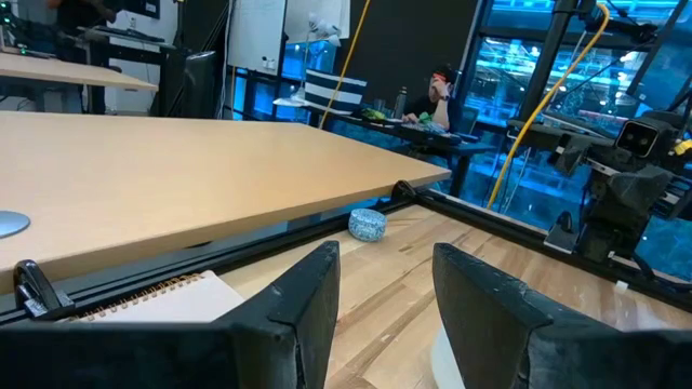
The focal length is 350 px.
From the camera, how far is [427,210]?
827 mm

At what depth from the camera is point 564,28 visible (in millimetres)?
1001

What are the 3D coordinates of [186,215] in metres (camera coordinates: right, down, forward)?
(-0.233, 0.025, 0.502)

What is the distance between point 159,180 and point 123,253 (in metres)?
0.239

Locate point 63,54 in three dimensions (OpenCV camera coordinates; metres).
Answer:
(-2.174, -1.095, 2.639)

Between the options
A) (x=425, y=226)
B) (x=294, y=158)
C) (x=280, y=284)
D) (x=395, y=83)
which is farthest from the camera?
(x=395, y=83)

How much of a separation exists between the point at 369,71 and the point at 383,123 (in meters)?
0.803

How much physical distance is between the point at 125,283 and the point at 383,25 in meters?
2.993

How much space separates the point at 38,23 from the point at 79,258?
3374 mm

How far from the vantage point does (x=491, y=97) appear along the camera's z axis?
313.1 cm

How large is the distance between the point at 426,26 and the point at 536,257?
2.555 meters

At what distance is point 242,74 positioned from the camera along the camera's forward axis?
12.098ft

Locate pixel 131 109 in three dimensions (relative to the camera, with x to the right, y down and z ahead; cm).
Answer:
(-167.6, -68.4, 267.9)

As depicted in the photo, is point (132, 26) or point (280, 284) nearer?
point (280, 284)

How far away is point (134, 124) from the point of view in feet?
3.188

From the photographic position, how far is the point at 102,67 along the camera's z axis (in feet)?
8.603

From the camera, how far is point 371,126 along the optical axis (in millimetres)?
2370

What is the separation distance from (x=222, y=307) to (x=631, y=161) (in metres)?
0.584

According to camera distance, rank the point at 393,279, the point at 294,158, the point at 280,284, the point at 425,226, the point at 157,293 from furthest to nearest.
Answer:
the point at 294,158, the point at 425,226, the point at 393,279, the point at 157,293, the point at 280,284

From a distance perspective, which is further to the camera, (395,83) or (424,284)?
(395,83)

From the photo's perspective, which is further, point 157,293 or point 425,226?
point 425,226

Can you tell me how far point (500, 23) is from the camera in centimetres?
302.2

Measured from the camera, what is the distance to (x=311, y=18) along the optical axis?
327.8cm
